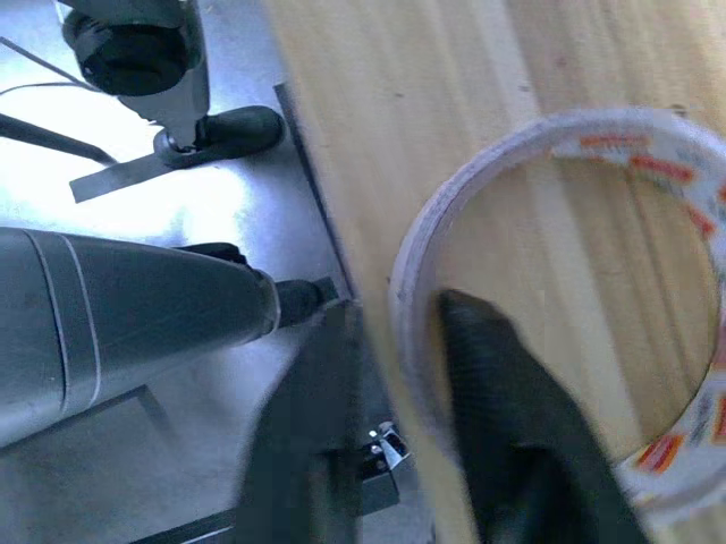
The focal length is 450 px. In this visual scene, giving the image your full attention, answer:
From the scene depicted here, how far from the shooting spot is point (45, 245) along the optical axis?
0.183 m

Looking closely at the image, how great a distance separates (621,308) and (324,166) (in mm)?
89

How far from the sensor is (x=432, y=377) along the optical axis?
95 millimetres

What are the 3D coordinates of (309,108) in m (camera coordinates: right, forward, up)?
(-0.012, 0.111, 0.040)

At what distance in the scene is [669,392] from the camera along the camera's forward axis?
124mm

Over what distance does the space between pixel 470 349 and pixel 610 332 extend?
0.066m

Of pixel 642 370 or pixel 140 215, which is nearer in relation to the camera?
pixel 642 370

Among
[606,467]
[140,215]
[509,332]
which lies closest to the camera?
[606,467]

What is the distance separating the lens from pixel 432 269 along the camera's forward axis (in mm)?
108

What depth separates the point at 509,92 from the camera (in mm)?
115

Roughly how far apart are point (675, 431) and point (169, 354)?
0.744 ft

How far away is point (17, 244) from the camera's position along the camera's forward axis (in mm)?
174

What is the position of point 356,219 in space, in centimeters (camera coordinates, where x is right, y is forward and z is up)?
(-0.1, 11.2, 1.2)

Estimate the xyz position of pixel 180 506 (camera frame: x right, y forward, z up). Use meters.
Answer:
(-0.300, 0.744, -0.401)

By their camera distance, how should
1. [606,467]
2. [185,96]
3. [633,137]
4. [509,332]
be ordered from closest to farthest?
[606,467] < [509,332] < [633,137] < [185,96]

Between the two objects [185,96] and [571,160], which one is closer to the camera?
[571,160]

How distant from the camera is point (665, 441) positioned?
0.400 feet

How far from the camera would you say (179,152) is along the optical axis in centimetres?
71.2

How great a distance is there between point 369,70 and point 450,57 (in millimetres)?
21

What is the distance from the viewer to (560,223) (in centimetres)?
11.7

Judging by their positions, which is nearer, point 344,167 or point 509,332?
point 509,332

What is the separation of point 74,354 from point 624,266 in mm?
202

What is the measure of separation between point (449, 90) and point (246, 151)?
2.179 ft
